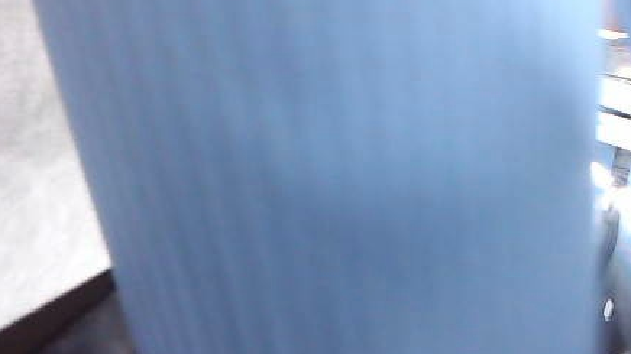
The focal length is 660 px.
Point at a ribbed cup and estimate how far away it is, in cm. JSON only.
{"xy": [336, 145], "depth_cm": 6.6}
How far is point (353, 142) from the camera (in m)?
0.07
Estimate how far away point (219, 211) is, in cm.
7.0
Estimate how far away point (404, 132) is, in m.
0.07
